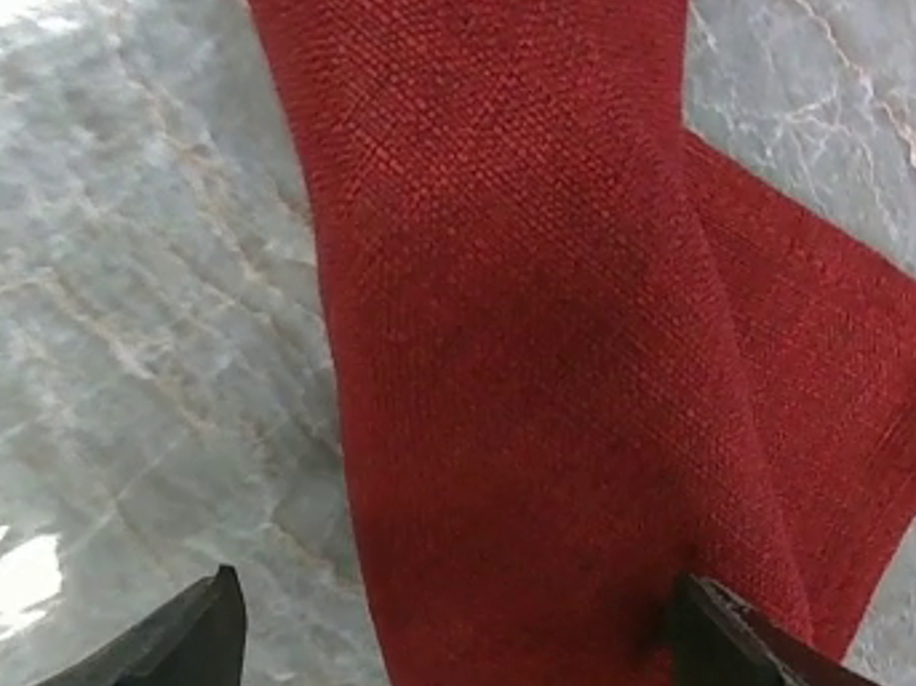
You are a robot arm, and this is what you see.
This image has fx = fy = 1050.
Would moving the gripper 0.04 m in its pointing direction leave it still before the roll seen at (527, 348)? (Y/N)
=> N
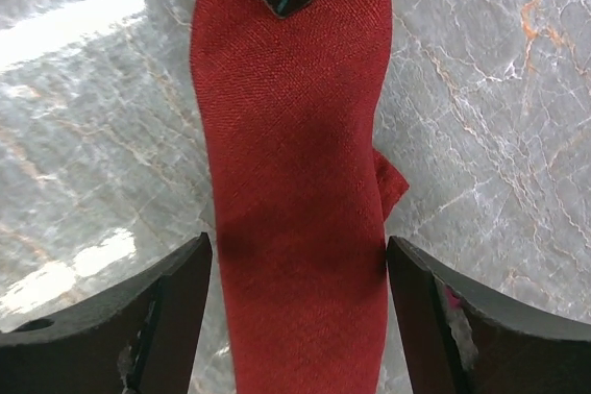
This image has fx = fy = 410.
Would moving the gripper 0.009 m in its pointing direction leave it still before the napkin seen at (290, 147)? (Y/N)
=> Y
